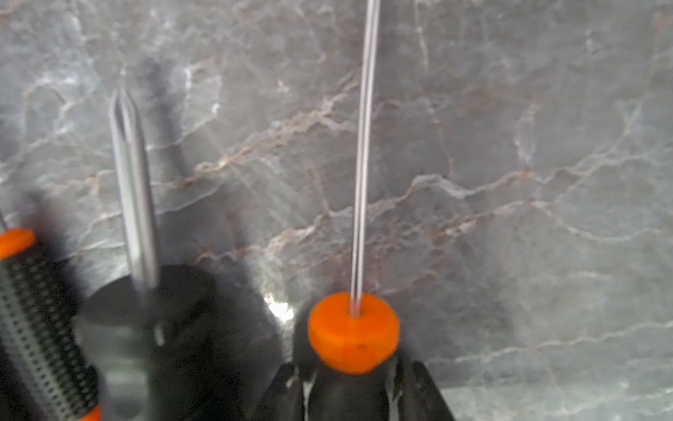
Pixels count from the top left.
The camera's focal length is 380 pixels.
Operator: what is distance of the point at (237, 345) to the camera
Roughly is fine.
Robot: The depth is 10 cm.
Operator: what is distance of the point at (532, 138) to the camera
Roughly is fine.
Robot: The depth is 8 cm.
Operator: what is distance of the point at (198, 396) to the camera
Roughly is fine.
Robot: The depth is 8 cm.
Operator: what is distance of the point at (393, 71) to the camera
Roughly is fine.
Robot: The depth is 8 cm.
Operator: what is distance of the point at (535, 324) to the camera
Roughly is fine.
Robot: The depth is 9 cm.
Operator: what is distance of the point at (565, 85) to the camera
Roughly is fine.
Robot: The depth is 7 cm.
